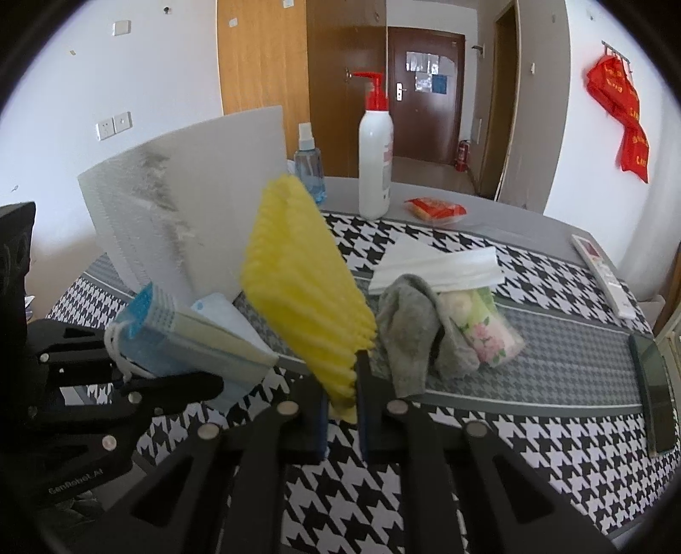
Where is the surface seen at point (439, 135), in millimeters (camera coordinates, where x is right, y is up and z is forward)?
(1359, 2127, 2960)

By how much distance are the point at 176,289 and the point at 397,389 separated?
19.2cm

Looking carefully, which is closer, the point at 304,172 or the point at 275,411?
the point at 275,411

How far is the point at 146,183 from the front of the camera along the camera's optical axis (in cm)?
12.2

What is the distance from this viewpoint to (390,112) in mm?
2943

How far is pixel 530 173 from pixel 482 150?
1420mm

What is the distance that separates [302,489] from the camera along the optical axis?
119mm

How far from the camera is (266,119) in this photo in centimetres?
20.2

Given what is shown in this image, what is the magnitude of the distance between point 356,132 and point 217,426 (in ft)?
7.800

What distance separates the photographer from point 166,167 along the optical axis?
0.402 ft

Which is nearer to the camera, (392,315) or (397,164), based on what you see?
(392,315)

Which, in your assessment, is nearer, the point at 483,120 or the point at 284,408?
the point at 284,408

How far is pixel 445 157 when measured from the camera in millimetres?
3142

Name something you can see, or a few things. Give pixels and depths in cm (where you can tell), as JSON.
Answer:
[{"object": "remote", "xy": [599, 273]}, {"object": "red snack packet", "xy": [433, 209], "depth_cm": 32.7}, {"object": "grey sock", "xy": [413, 327], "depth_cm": 16.6}, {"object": "phone", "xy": [655, 388]}, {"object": "yellow foam net sleeve", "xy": [302, 289]}, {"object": "pump bottle", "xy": [377, 158], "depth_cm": 28.8}]

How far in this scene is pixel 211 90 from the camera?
3.422 ft

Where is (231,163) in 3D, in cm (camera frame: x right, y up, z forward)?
(-8.9, 10.3, 18.0)

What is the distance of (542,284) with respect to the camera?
24.3 cm

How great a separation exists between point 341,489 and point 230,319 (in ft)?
0.449
